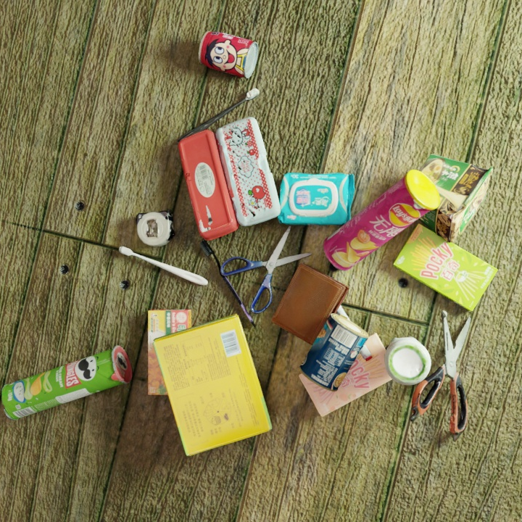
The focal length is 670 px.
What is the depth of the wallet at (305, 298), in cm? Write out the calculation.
Edge pixels: (325, 274), (293, 334)
Real span across the view ≈ 11.9 cm
Apparent span = √((325 − 293)² + (334 − 274)²) = 68 px
Depth = focal length × real span ÷ apparent span = 670 × 11.9 ÷ 68 = 117.2 cm
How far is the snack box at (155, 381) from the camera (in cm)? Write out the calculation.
Edge pixels: (167, 309), (167, 394)
Real span across the view ≈ 15.6 cm
Apparent span = 394 − 309 = 85 px
Depth = focal length × real span ÷ apparent span = 670 × 15.6 ÷ 85 = 123.0 cm
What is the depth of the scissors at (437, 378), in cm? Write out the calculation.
Edge pixels: (467, 319), (457, 438)
Real span across the view ≈ 20.0 cm
Apparent span = √((467 − 457)² + (438 − 319)²) = 119 px
Depth = focal length × real span ÷ apparent span = 670 × 20.0 ÷ 119 = 112.6 cm
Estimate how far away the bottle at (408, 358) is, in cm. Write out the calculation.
Edge pixels: (408, 336), (408, 385)
Real span across the view ≈ 7.8 cm
Apparent span = 385 − 336 = 49 px
Depth = focal length × real span ÷ apparent span = 670 × 7.8 ÷ 49 = 106.7 cm
